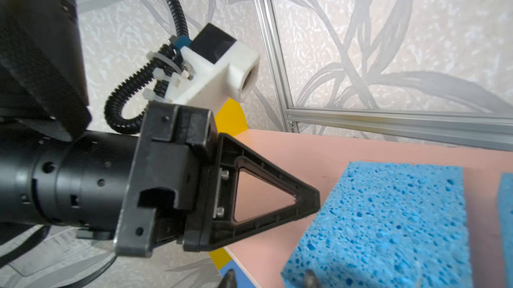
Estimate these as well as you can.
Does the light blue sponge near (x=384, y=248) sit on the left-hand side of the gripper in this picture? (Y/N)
N
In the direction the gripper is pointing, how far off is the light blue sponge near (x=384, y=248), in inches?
roughly 0.3 inches
